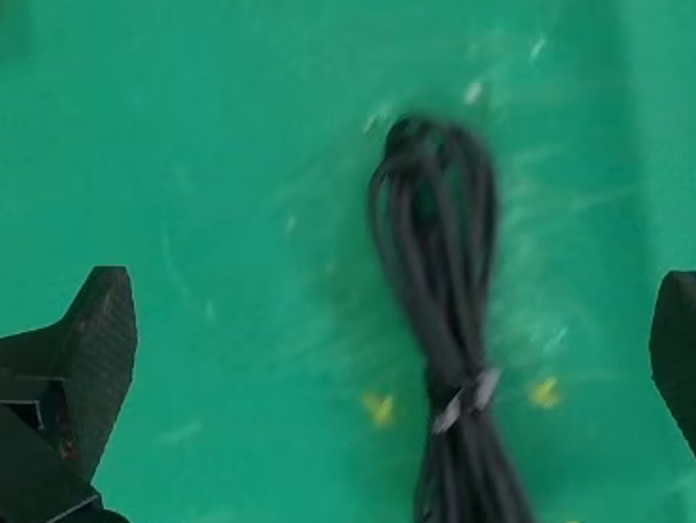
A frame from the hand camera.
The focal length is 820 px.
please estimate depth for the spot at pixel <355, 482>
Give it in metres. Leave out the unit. 0.326
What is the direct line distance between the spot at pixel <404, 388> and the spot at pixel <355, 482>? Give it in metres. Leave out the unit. 0.045
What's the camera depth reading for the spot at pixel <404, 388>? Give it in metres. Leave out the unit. 0.313
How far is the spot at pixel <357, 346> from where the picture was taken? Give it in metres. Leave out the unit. 0.312
